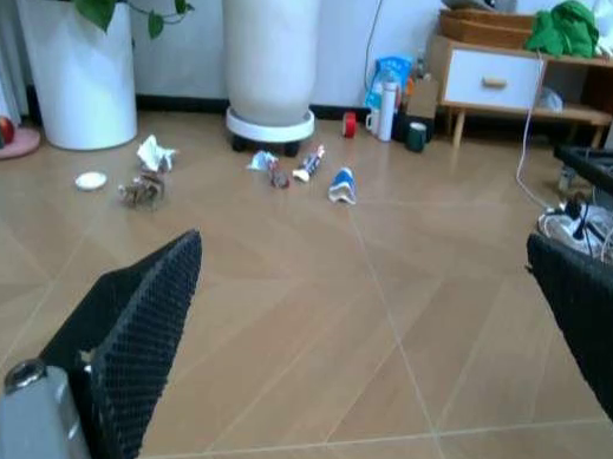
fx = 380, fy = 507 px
1. From the camera's point of view, is the surface at x=323, y=380 more than 6 ft away? Reply YES or NO.
NO
2. From where this photo was taken, how far away is the surface at x=421, y=105? (Unit: feet)
6.1 ft
3. If you stretched a string from the surface at x=323, y=380 straight to the surface at x=501, y=152, how long would it be? (Unit: feet)
5.4 ft
